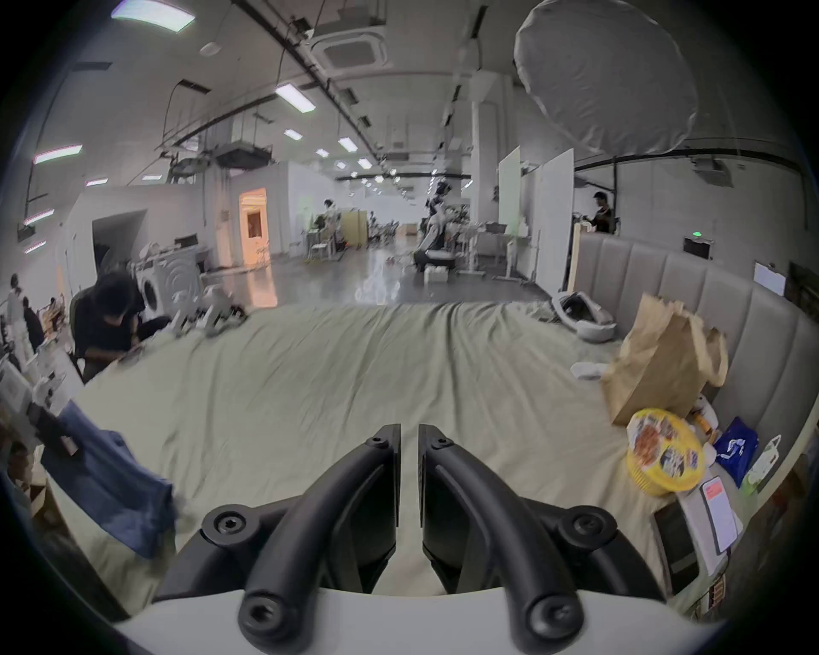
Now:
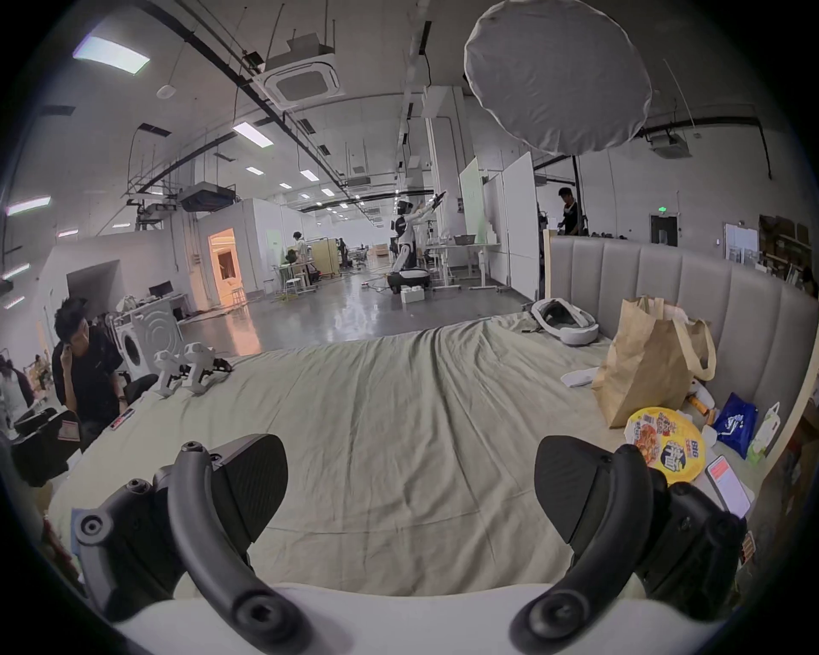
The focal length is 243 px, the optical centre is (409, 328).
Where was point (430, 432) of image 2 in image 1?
[434, 394]
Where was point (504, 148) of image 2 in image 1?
[548, 144]
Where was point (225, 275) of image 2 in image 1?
[252, 234]
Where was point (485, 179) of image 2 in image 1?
[524, 171]
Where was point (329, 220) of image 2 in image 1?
[362, 192]
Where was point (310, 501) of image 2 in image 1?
[302, 442]
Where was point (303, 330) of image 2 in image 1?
[323, 296]
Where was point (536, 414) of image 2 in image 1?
[541, 396]
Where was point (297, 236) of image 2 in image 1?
[328, 203]
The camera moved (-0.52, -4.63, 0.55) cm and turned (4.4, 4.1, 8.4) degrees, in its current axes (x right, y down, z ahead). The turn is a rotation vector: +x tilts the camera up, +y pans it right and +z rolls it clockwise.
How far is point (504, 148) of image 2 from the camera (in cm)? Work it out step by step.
Same point in image 1: (548, 144)
Lens distortion: too large to triangulate
Depth ≈ 544.4 cm
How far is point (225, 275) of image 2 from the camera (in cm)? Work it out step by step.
Same point in image 1: (252, 234)
Lens distortion: too large to triangulate
Depth ≈ 580.4 cm
